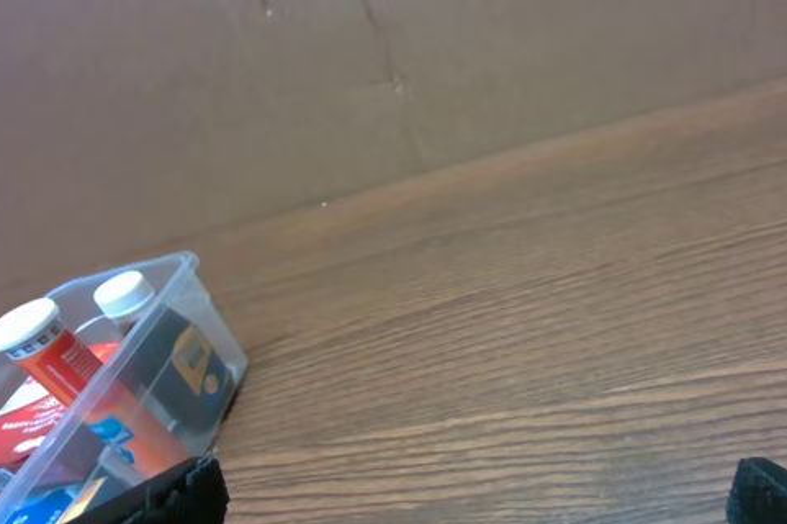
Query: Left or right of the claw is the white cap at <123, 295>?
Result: left
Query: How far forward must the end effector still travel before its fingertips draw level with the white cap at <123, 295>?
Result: Looks like 22.6 centimetres.
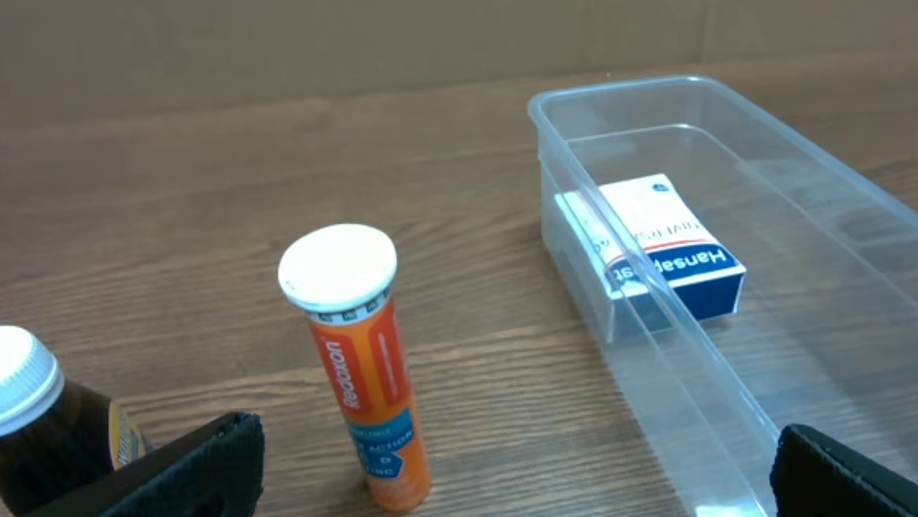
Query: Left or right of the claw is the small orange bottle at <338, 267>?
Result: left
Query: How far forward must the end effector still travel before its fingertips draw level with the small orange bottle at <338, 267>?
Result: Looks like 6.6 centimetres.
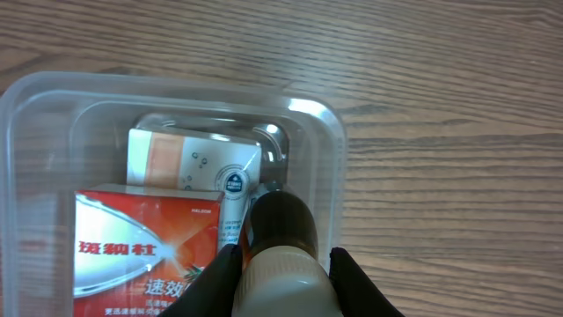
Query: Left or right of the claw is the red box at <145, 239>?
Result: left
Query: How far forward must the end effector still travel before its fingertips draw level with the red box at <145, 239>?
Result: Looks like 4.0 centimetres.
